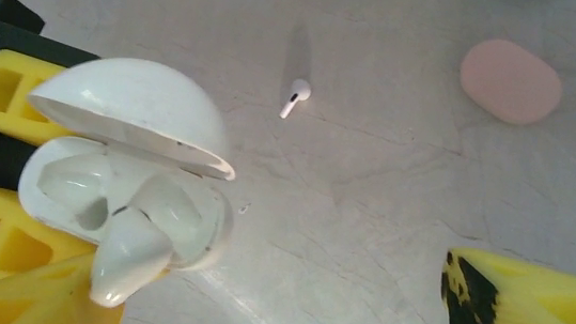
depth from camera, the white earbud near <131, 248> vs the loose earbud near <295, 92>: closer
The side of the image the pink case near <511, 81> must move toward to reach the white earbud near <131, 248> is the left.
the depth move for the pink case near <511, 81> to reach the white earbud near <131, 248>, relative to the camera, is closer
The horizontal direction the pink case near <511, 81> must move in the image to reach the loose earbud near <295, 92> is left.
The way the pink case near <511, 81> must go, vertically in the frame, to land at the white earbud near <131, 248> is down.
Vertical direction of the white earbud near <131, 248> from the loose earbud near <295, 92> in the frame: down
